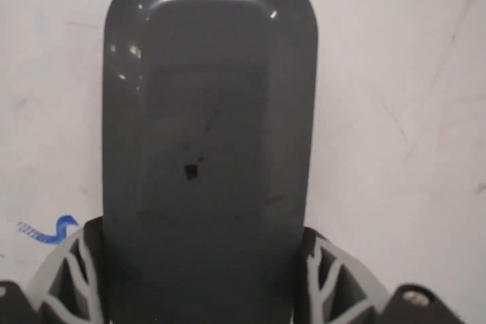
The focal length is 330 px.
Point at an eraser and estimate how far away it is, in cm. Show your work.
Location: (207, 153)
Endpoints: (101, 157), (309, 165)
Apparent span = √((309 − 101)² + (165 − 157)²) = 208 px
Physical span ≈ 6.2 cm
Distance = focal length × physical span / apparent span = 330 × 6.2 / 208 = 9.8 cm
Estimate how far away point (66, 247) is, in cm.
9.2
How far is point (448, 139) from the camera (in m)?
0.115
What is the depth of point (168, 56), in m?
0.089
